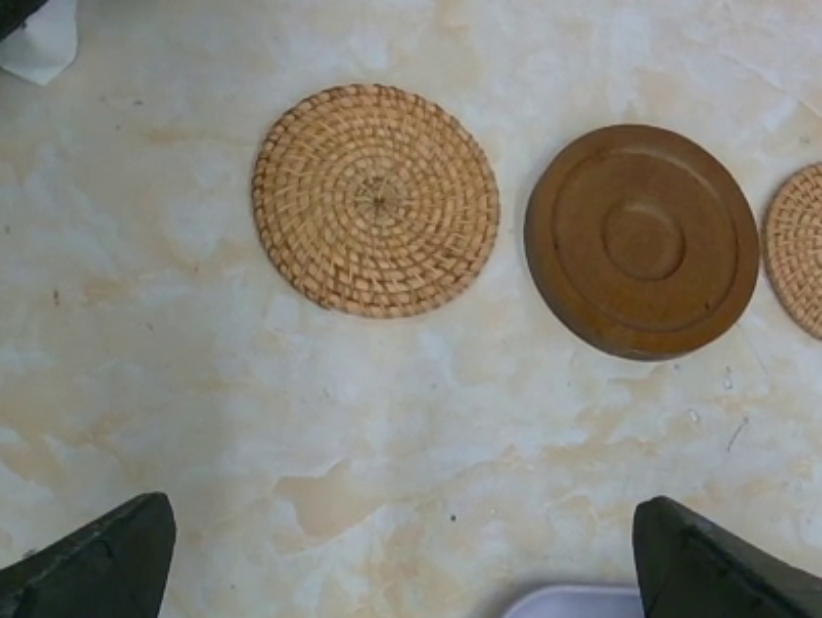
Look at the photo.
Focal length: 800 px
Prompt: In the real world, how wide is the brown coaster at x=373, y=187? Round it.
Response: 0.11 m.

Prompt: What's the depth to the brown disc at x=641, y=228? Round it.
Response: 0.36 m.

